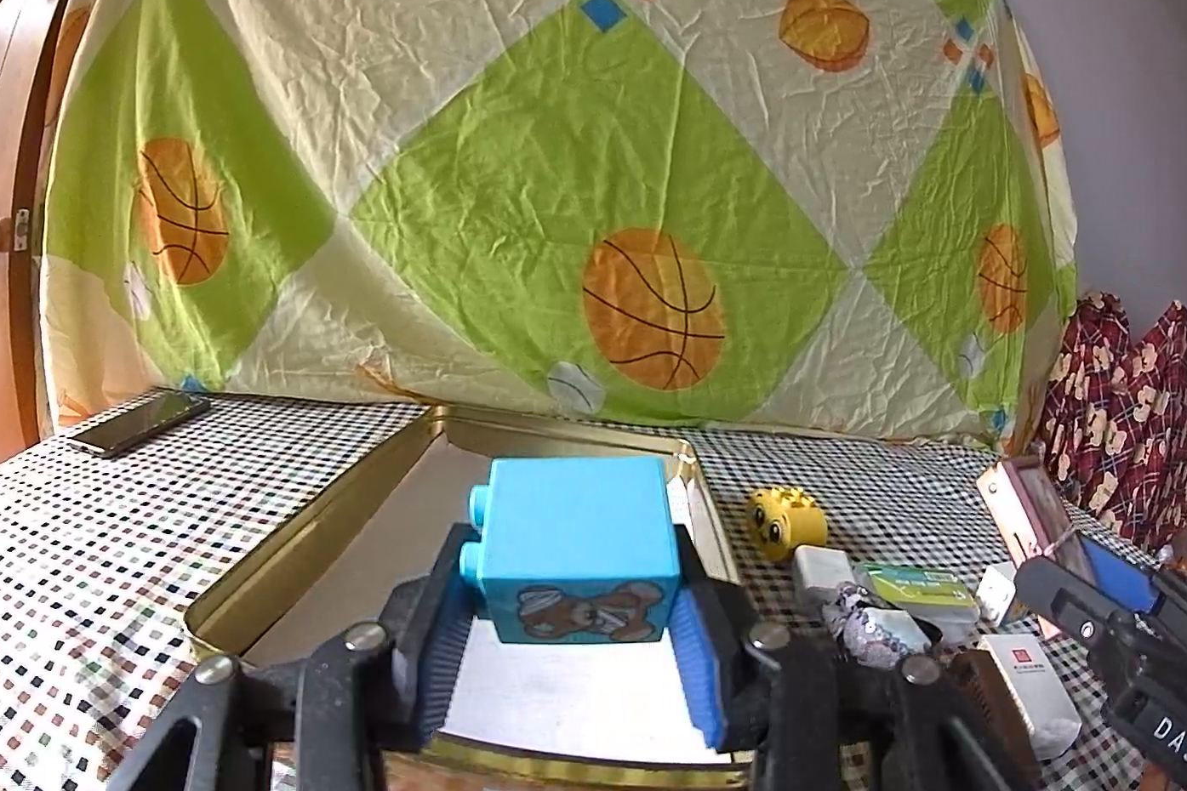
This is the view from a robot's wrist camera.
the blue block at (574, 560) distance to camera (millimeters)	94
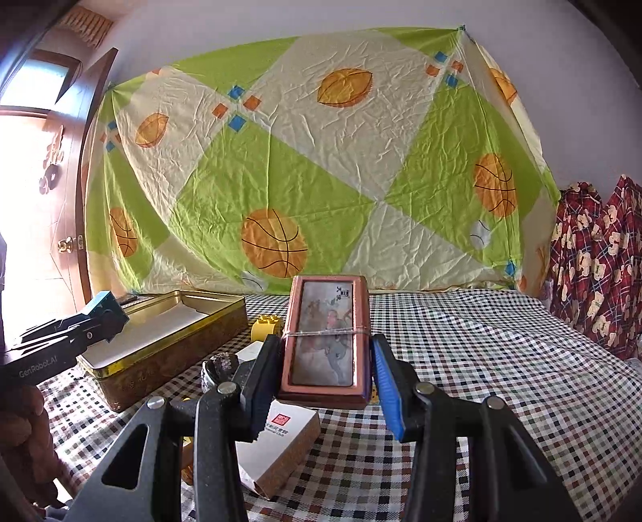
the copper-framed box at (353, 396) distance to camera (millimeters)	92
